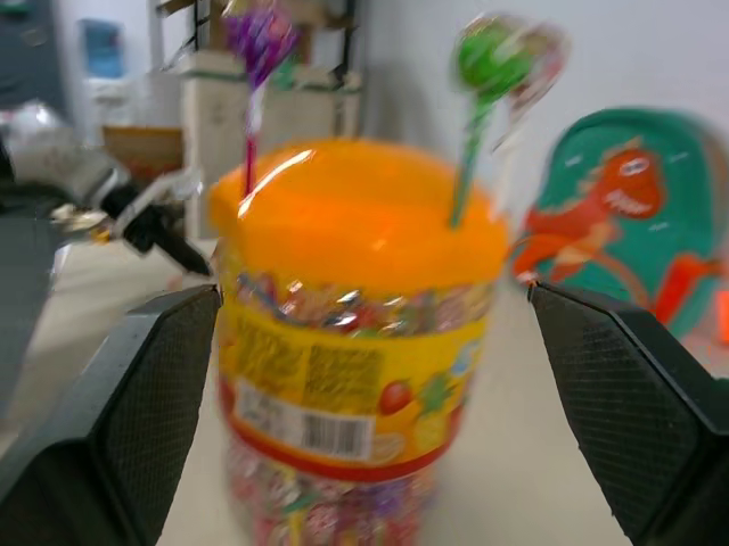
Pixel (392, 336) appears at a camera distance of 18.6 cm.
From the camera's viewpoint, the farther of pixel (393, 240) and pixel (621, 482) is pixel (393, 240).
The camera is separated from pixel (294, 182) by 18.7 cm.
The distance of pixel (621, 482) from pixel (392, 336) is about 11.9 cm.
